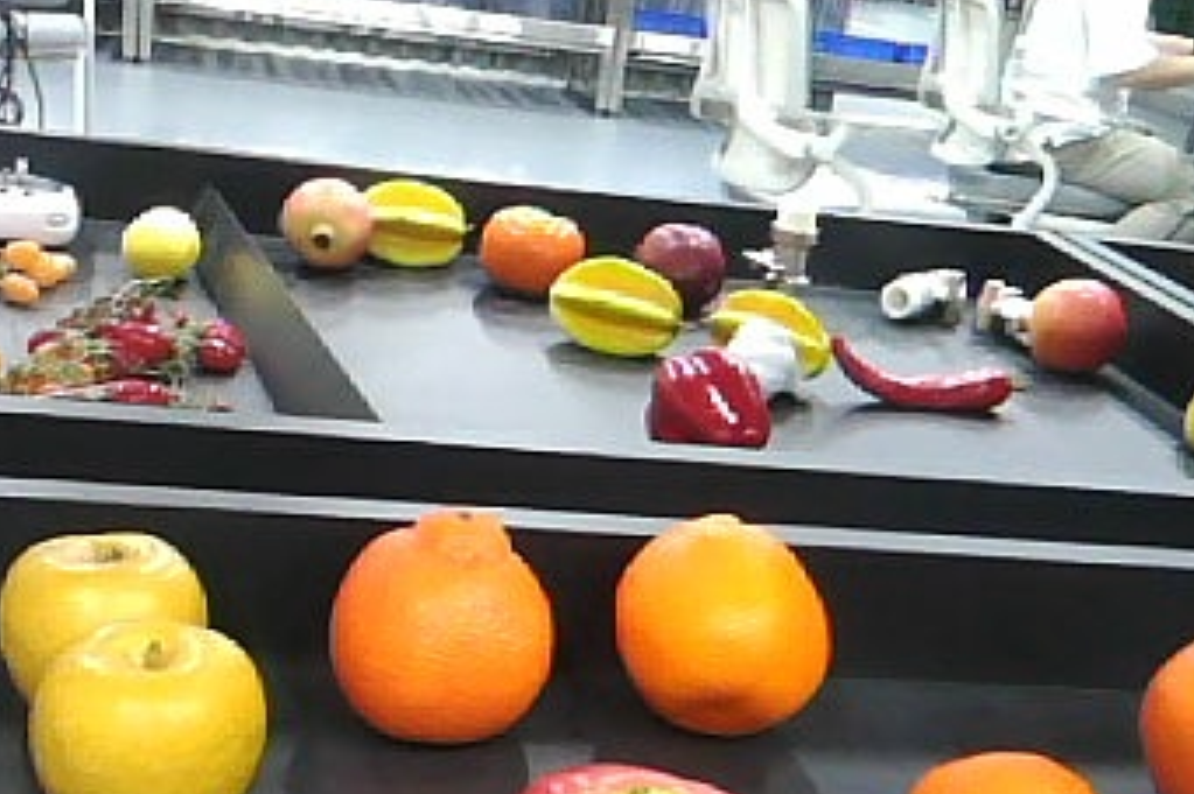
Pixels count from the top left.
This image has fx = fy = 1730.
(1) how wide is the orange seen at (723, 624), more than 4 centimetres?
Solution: Yes.
